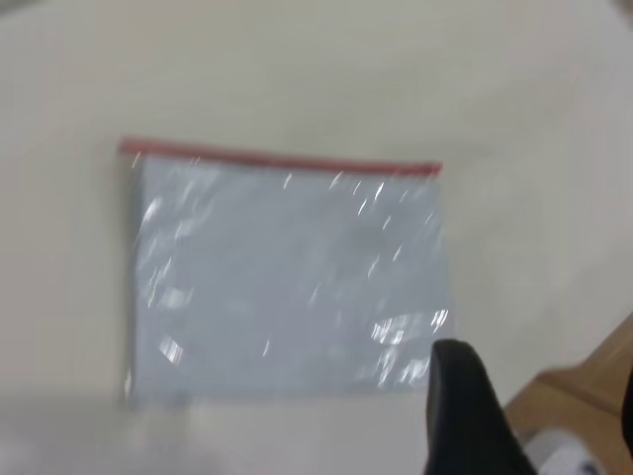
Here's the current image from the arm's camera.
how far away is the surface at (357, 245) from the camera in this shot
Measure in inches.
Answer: roughly 21.3 in
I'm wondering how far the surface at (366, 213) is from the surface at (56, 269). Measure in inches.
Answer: roughly 10.3 in
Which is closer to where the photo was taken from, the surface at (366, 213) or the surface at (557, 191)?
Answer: the surface at (366, 213)
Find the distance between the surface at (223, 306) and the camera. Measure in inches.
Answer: roughly 18.8 in
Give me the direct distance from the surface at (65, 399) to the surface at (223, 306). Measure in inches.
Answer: roughly 5.1 in
